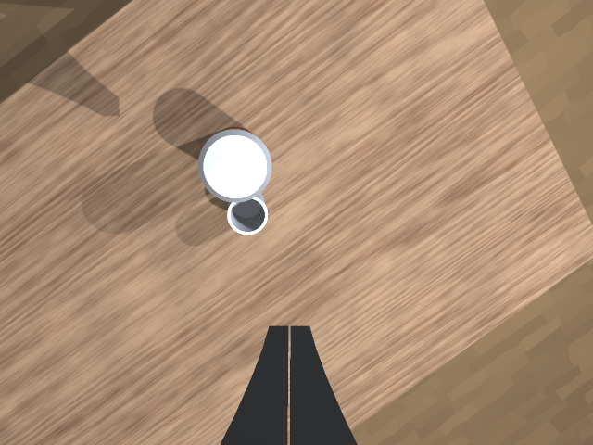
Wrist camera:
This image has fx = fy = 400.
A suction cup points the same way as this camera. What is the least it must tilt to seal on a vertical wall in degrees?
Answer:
73
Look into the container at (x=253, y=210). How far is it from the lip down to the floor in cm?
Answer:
5.5
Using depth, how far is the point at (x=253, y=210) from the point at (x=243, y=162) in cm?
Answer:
14.1
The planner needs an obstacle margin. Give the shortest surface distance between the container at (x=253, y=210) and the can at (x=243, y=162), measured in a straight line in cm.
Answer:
0.7
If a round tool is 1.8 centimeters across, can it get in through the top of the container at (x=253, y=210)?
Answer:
Yes.
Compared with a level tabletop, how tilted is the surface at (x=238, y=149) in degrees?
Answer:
0
